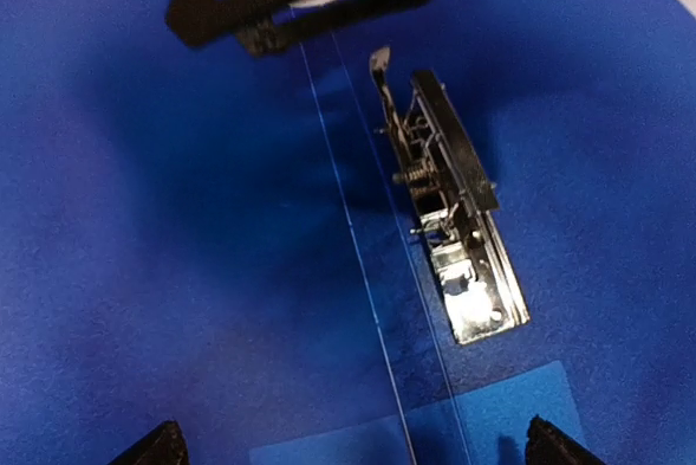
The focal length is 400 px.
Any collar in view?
No.

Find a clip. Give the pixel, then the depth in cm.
(453,227), 15.3 cm

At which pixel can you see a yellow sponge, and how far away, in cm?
Can't see any yellow sponge.

